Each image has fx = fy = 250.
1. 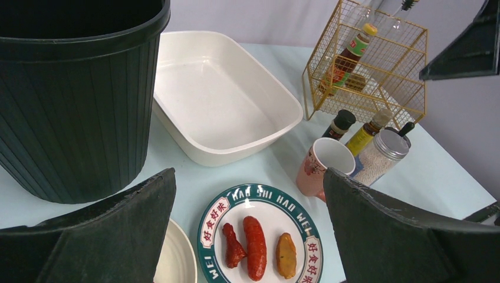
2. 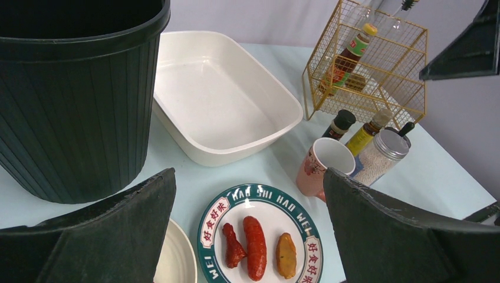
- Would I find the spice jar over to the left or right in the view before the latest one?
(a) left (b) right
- b
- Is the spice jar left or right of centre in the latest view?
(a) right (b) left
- a
